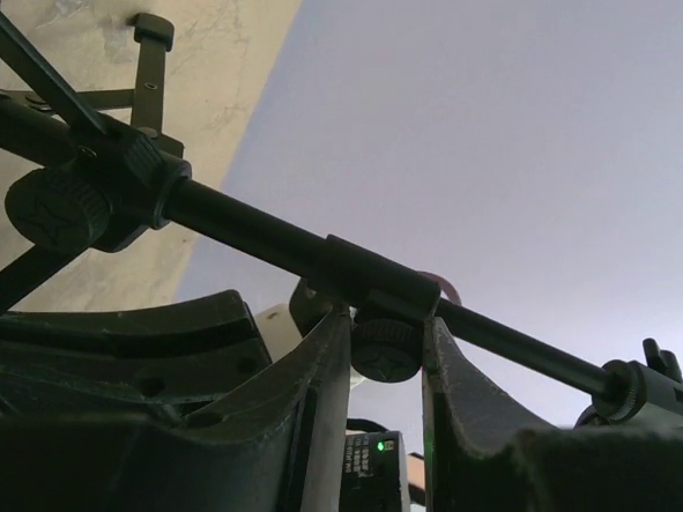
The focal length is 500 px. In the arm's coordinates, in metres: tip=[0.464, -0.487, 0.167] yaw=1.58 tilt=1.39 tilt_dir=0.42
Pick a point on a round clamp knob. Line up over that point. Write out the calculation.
Round clamp knob: at (58, 210)
Going straight down, the gripper lands at: (102, 208)
Gap right in the picture ~ -0.004 m
Gap up in the picture ~ 0.003 m
Picture right, in the arm's axes = (cos(yaw), sin(yaw)) = (cos(1.58), sin(1.58)) = (-0.009, 1.000)
Picture up, in the arm's axes = (-sin(yaw), cos(yaw)) = (-1.000, -0.009)
Move = gap right * picture right + gap up * picture up = -0.004 * (-0.009, 1.000) + 0.003 * (-1.000, -0.009) = (-0.003, -0.004) m
Goal = tip + move = (0.464, -0.487) + (-0.003, -0.004) = (0.461, -0.491) m
Distance to move = sqrt((-0.003)**2 + (-0.004)**2) = 0.005 m
Already lined up (within 0.02 m)? 0.005 < 0.02, so yes
